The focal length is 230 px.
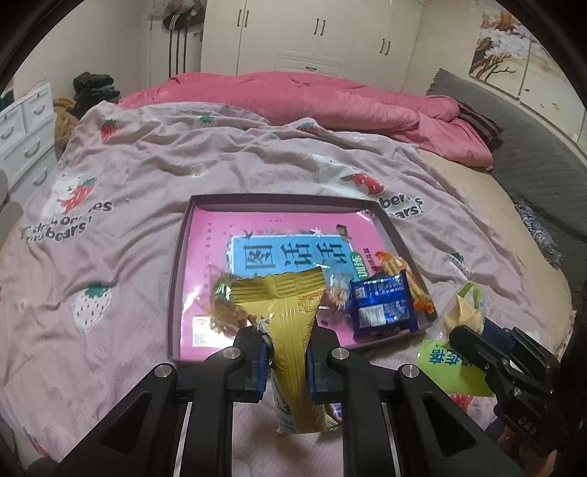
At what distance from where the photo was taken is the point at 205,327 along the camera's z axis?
21.3 cm

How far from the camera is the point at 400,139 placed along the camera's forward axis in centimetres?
77.2

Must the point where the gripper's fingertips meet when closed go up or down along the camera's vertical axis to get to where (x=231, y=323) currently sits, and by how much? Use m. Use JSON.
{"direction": "down", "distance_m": 0.034}

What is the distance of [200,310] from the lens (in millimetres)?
223

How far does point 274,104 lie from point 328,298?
1.945 feet

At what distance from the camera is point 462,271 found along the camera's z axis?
0.326m

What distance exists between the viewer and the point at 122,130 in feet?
1.298

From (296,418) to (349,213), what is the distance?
32.5 cm

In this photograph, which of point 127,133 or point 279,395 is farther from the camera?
point 127,133

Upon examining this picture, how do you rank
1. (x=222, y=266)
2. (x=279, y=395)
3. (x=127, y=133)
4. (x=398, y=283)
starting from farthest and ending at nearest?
(x=127, y=133) → (x=222, y=266) → (x=398, y=283) → (x=279, y=395)

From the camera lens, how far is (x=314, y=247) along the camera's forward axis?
310 mm

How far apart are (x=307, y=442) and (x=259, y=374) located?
0.523 feet

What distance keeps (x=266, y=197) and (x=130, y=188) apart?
9.33 inches

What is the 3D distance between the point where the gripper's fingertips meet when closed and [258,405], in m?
0.120

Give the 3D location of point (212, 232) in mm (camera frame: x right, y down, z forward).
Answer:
(-103, -25, 295)

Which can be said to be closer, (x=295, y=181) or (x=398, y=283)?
(x=398, y=283)

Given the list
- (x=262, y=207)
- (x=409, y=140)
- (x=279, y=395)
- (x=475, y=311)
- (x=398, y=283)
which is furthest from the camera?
(x=409, y=140)

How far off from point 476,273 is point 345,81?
139.5 cm

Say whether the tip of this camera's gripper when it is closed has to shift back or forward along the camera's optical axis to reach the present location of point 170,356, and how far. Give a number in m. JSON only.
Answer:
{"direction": "forward", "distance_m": 0.033}

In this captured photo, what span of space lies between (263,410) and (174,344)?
104 mm

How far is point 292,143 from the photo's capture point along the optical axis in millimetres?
480

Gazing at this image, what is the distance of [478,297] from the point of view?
0.129 meters

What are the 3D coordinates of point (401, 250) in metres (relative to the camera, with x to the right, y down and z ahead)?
(0.167, -0.001, 0.309)

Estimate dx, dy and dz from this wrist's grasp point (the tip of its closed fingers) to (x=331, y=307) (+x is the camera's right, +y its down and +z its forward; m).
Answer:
(0.045, 0.023, 0.096)

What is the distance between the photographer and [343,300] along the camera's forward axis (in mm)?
228

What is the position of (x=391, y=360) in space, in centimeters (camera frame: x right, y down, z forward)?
(11.8, 12.6, 22.0)

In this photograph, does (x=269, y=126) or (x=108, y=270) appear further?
(x=269, y=126)
